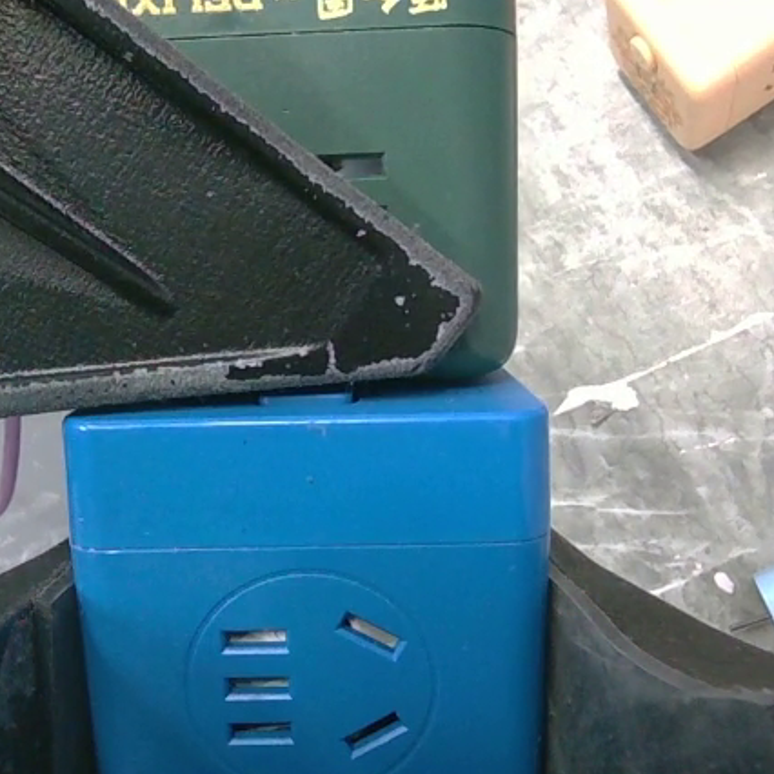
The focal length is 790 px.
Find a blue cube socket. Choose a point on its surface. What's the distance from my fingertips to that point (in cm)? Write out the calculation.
Where the fingertips would meet: at (329, 511), depth ≈ 14.9 cm
Blue cube socket: at (309, 529), depth ≈ 9.4 cm
Ahead = object depth - fingertip depth = 9.4 - 14.9 = -5.5 cm
Right of the fingertips ≈ 0.0 cm
Down from the fingertips ≈ -0.5 cm
Distance = √(ahead² + right² + down²) = √((-5.5)² + 0.0² + (-0.5)²) = 5.5 cm
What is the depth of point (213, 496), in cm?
9.4
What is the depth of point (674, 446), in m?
0.30
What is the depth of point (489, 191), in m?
0.10
